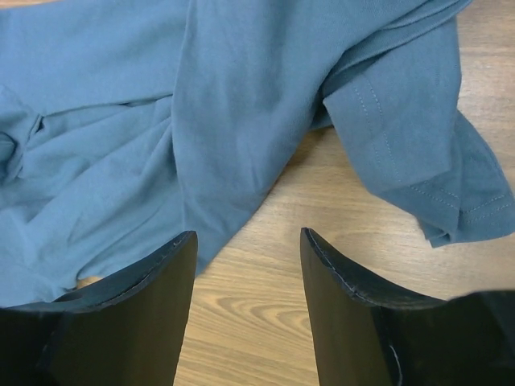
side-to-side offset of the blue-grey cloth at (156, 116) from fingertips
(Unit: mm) From here, 70 millimetres left.
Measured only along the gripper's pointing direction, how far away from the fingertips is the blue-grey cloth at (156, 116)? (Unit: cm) About 11.6 centimetres, forward only.
